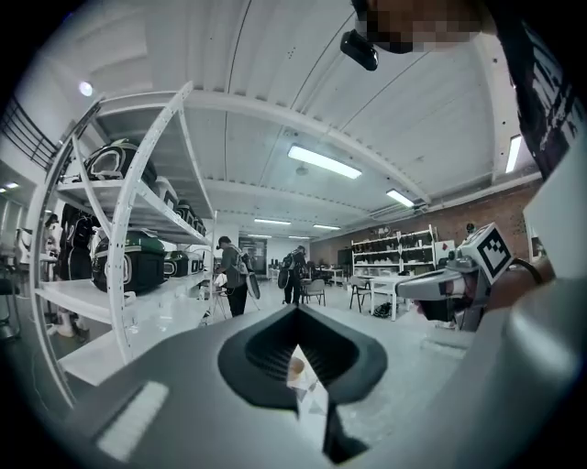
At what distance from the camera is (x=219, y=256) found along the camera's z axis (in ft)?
15.732

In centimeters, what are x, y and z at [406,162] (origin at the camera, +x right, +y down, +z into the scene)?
(206.1, -134.8, 196.3)

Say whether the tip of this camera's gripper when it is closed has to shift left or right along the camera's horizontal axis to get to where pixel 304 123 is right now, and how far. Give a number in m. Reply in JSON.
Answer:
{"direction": "right", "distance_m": 0.110}

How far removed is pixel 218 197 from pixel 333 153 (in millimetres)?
3043

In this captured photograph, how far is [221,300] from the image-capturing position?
3129 millimetres

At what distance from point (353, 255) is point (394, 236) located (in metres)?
1.527

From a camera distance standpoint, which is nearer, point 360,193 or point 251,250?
point 360,193

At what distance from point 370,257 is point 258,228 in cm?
401.2

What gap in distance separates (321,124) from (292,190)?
6.320 ft

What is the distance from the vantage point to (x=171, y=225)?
69.7 centimetres

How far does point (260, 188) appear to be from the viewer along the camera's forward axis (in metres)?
3.052

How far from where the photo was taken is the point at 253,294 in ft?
6.427

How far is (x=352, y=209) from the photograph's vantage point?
13.555ft

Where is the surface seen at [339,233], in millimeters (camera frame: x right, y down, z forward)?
(1673, -93, 4988)

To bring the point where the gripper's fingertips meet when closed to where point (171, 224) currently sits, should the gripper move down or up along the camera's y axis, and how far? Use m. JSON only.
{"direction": "up", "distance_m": 0.118}

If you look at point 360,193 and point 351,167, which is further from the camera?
point 360,193

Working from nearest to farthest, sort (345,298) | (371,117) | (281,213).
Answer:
1. (371,117)
2. (345,298)
3. (281,213)

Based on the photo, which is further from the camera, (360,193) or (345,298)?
(345,298)

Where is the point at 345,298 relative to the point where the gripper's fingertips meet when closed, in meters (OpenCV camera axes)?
(1.492, 1.804, 3.659)

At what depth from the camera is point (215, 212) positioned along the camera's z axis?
2056mm

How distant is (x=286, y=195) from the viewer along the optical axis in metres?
3.304

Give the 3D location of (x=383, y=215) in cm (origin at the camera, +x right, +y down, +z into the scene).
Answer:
(297.1, -66.6, 413.7)

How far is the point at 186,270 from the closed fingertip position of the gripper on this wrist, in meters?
1.505

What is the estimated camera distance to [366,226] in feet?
15.176

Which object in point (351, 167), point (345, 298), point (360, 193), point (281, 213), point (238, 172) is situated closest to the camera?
point (351, 167)

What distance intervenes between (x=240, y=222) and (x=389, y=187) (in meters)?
4.718

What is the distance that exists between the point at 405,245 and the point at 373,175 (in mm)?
2398
